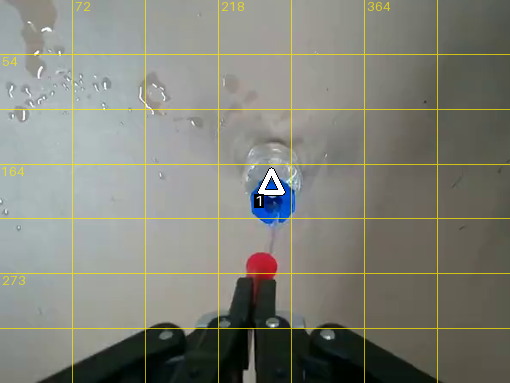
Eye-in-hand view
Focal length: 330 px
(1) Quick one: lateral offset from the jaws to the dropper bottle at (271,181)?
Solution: right: 4 mm
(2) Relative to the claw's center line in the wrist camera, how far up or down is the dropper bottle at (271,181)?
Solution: up: 39 mm
